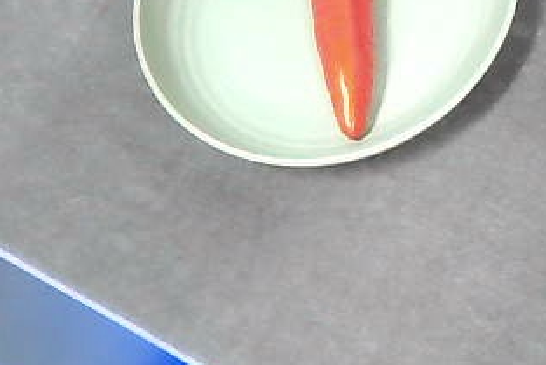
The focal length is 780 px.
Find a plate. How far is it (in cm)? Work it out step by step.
Pixel: (229, 58)
Edge pixels: (133, 22), (510, 22)
Apparent span = 510 − 133 = 377 px
Real span ≈ 19.0 cm
Depth = focal length × real span / apparent span = 780 × 19.0 / 377 = 39.3 cm
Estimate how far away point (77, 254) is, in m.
0.398
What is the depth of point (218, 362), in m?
0.369
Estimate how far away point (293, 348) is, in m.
0.365
